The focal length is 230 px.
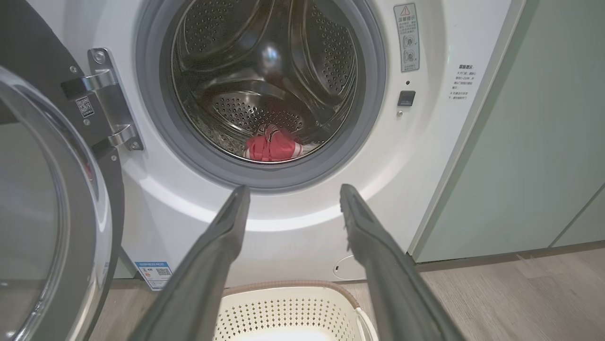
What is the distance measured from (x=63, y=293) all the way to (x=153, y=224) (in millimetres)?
227

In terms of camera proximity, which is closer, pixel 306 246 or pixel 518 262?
pixel 306 246

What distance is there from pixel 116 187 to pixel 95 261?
0.148m

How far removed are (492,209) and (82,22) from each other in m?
0.739

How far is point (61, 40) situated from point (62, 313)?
11.15 inches

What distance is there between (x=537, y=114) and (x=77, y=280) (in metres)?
0.630

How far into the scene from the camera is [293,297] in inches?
18.38

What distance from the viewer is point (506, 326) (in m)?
0.520

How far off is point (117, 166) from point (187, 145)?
0.093 metres

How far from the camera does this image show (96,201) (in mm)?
193

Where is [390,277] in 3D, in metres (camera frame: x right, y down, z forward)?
(0.025, 0.031, 0.063)

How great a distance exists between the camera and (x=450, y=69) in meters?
0.298

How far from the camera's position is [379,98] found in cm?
33.1

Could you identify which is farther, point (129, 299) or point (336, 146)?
point (129, 299)

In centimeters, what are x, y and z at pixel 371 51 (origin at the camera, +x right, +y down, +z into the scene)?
(9.0, -14.3, 29.4)

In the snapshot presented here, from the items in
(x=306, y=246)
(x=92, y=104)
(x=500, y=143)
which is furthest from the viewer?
(x=306, y=246)

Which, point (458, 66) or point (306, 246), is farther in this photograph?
point (306, 246)

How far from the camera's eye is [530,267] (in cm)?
65.4

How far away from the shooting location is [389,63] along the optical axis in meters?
0.308

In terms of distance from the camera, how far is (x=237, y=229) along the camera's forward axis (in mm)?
89

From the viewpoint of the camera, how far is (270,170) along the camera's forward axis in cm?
44.2

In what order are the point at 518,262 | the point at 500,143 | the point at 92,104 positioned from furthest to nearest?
the point at 518,262
the point at 500,143
the point at 92,104

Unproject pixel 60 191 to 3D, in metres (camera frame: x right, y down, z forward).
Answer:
(-0.224, 0.025, 0.207)
